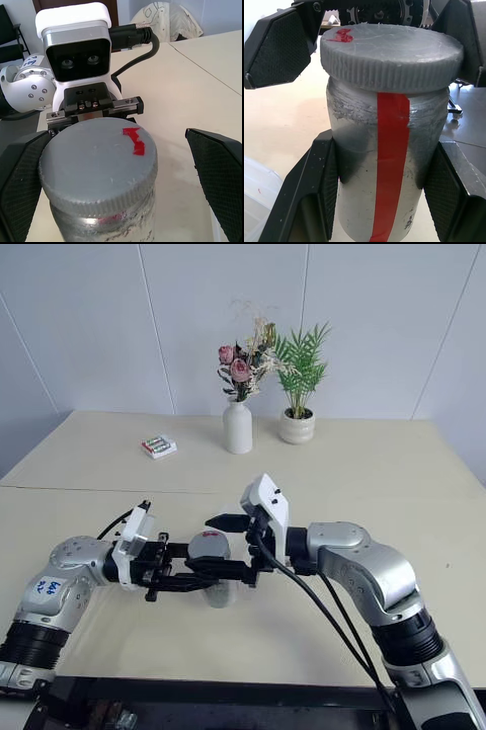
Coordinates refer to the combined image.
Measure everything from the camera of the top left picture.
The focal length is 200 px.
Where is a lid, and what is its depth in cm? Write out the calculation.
Position in the image: (98, 169)
Opposite edges: (39, 167), (157, 167)
Size in the image = 157 - 39 = 118 px
Real size ≈ 4.4 cm
Distance = focal length · real size / size in the image = 200 · 4.4 / 118 = 7.5 cm
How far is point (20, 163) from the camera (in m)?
0.07
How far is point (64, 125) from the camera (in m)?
0.14
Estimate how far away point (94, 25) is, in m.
0.12
